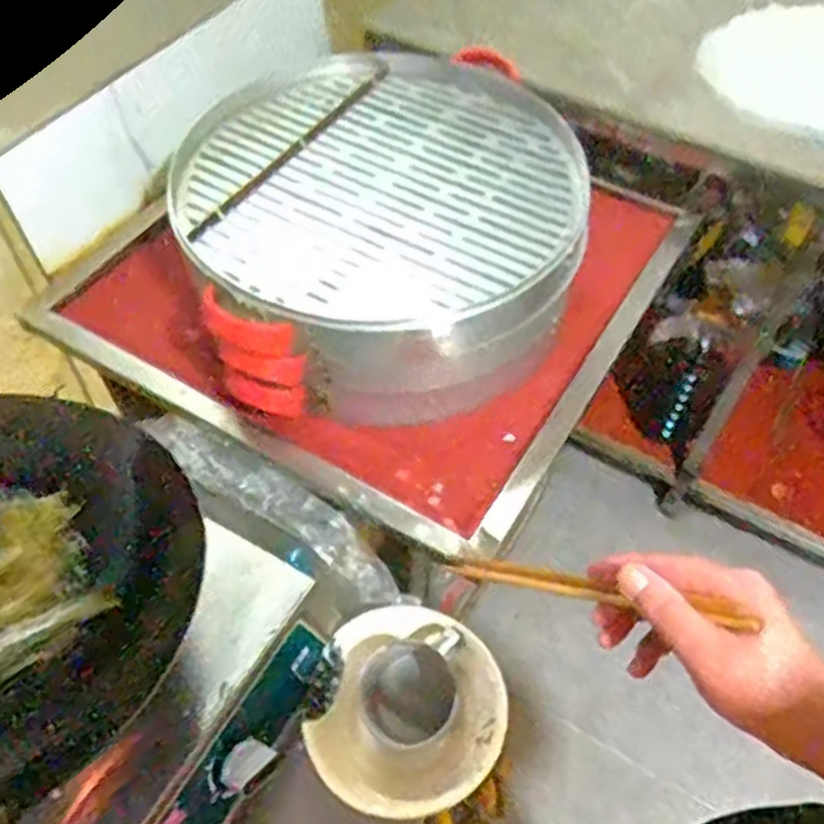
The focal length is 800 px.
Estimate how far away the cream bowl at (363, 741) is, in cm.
69.8
